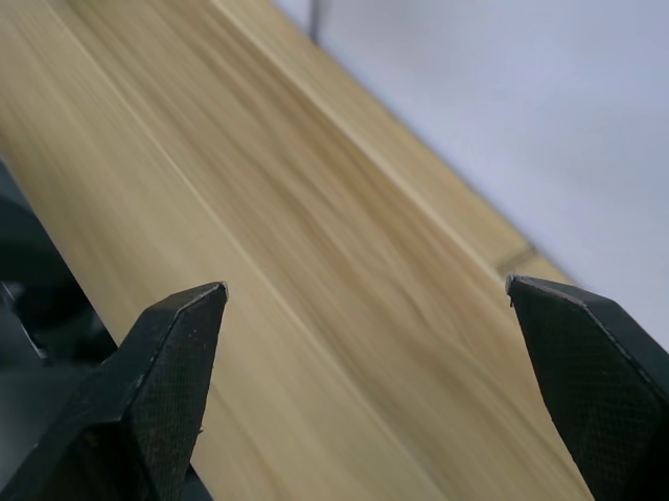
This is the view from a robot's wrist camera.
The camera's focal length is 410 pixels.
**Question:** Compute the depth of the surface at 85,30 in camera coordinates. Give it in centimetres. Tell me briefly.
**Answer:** It's roughly 36.6 cm from the lens.

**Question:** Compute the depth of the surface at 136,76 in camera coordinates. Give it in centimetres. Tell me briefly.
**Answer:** It's roughly 34.7 cm from the lens.

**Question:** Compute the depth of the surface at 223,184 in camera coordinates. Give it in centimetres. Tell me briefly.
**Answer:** It's roughly 30.6 cm from the lens.

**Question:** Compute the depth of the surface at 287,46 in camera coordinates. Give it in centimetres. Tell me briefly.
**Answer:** It's roughly 40.3 cm from the lens.

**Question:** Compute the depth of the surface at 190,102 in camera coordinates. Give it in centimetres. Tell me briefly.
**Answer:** It's roughly 34.2 cm from the lens.

